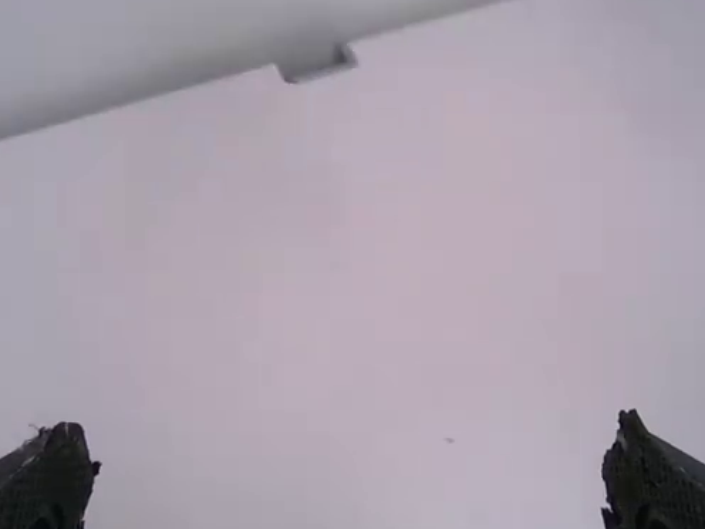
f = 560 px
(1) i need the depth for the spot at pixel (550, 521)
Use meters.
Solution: 0.297 meters
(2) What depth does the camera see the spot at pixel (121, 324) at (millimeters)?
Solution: 350 millimeters
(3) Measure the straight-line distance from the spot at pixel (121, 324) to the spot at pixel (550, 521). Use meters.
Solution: 0.276 meters
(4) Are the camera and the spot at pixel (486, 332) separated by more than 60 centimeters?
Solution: No
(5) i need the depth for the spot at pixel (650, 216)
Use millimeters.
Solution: 393 millimeters
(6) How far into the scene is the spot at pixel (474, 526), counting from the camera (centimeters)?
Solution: 29.5 centimeters
